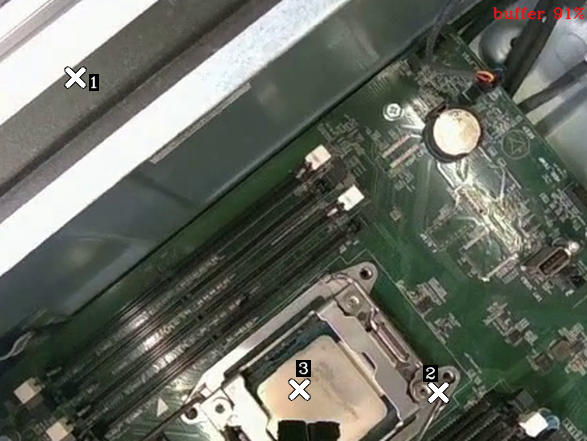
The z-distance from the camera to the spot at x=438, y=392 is 9.0 inches.
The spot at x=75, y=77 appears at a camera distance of 3.4 inches.
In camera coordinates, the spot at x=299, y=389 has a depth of 8.8 inches.
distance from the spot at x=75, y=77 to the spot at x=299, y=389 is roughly 6.7 inches
